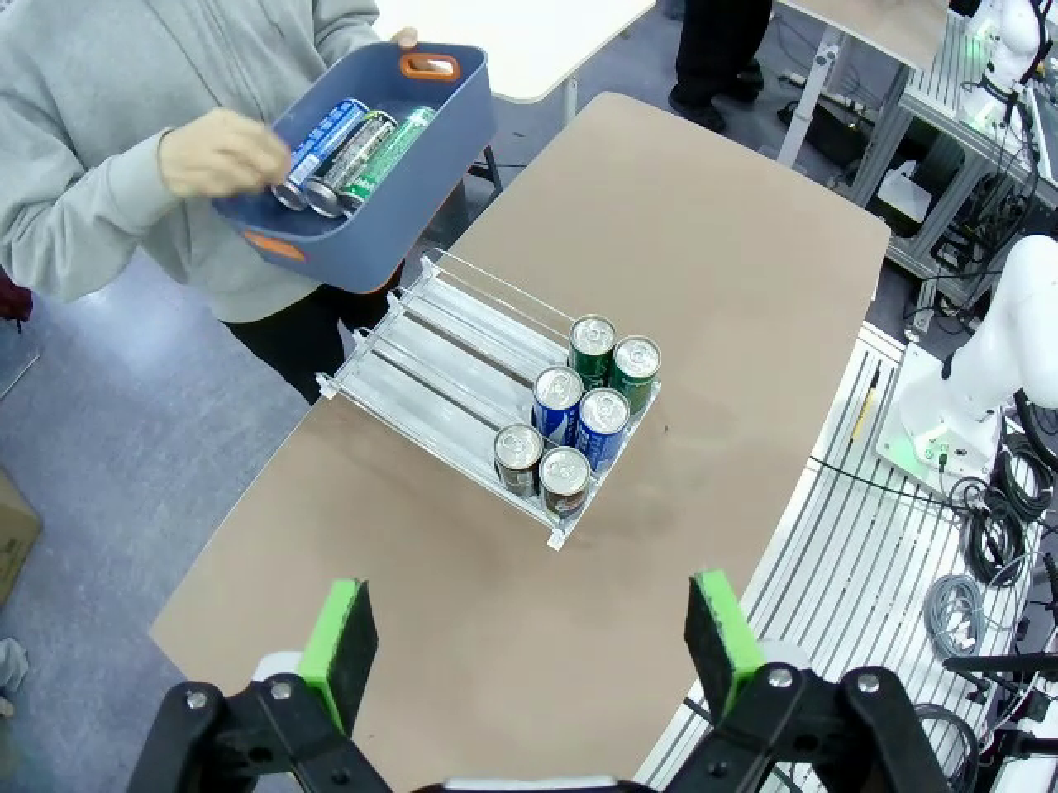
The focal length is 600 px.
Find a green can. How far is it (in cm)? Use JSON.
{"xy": [637, 356], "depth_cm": 62.8}
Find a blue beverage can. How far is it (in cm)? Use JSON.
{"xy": [559, 389], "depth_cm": 61.5}
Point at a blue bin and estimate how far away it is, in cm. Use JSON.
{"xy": [354, 255], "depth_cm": 54.1}
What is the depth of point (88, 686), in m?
1.345
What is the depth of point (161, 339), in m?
1.864
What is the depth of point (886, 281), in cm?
192.4
